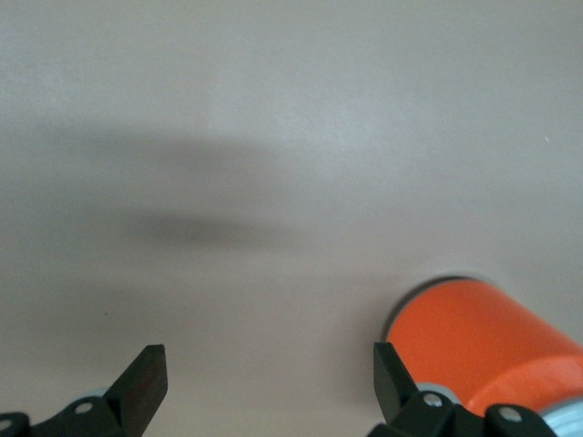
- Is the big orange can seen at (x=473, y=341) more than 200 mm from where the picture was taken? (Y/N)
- Y
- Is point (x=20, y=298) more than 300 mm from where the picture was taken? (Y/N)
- Y
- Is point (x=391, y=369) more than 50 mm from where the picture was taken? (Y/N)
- Y
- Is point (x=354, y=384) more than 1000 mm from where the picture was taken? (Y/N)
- N
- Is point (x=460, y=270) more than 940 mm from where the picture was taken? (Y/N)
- N
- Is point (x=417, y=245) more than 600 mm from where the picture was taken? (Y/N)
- N
